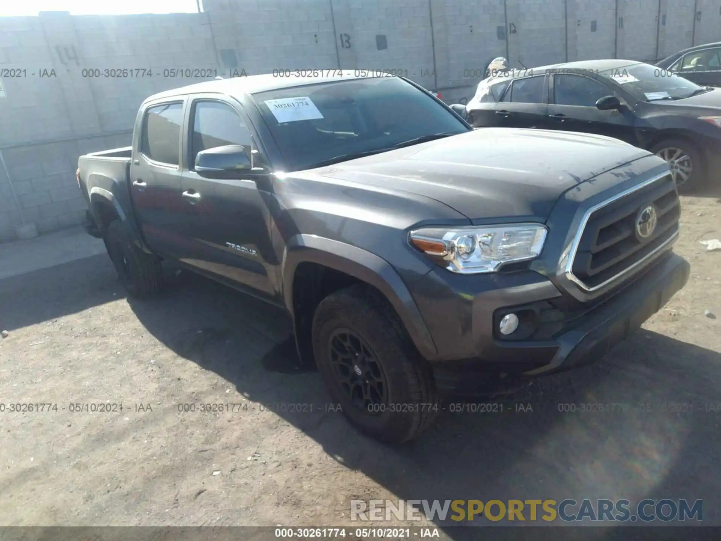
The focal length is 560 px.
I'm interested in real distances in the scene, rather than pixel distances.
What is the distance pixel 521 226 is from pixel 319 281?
1.24m

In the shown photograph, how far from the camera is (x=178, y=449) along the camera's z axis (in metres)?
3.26

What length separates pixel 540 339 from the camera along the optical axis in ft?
7.82

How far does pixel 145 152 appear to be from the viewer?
4680 mm

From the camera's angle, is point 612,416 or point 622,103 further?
point 622,103

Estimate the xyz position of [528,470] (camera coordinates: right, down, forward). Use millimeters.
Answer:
(821, 981, 2748)

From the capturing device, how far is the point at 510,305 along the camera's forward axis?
7.61 feet

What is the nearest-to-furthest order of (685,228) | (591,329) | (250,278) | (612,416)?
(591,329) → (612,416) → (250,278) → (685,228)

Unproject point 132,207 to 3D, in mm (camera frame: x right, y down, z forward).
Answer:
(-1992, -546, 4902)

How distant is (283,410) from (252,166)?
4.95 ft

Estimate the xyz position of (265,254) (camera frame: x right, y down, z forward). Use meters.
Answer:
(-0.57, -0.09, 3.37)

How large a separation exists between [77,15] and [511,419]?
358 inches

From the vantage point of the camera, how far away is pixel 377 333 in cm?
265

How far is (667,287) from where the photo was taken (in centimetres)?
289

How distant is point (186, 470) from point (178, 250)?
6.22 ft

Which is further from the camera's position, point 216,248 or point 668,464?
point 216,248

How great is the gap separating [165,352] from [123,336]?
0.65 m

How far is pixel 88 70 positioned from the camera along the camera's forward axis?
29.4 feet

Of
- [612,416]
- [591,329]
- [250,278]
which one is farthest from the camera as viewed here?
[250,278]

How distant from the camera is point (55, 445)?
346 cm

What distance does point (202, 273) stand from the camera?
4359 mm

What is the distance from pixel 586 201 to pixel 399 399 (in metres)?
1.25

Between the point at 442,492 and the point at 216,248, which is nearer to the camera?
the point at 442,492
